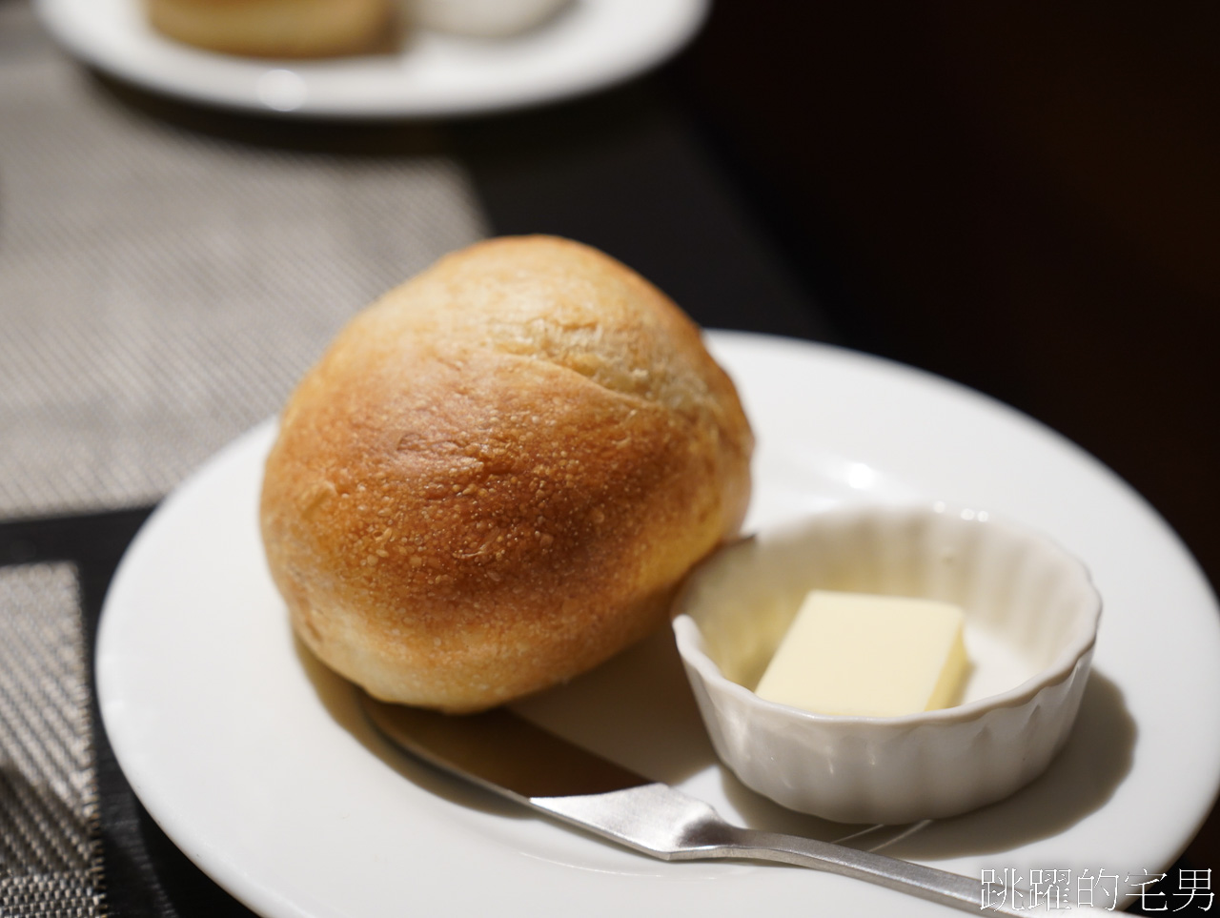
Prompt: Give me the width of the bread roll located at 499,475, please. In millimetres, please. Just the number.
Response: 78

Prompt: Quick one: depth of the butter pat? In millimetres, please. Just the number.
Response: 267

Prompt: What's the biggest dimension of the butter pat? In millimetres, please. Just the number.
Response: 30

Prompt: Range to the bread roll located at 499,475? In millimetres, please. Just the number.
Response: 263

Prompt: Next, the distance between the butter pat located at 867,656 and the bread roll located at 499,475. In millimetres, please. Just the number.
Response: 63

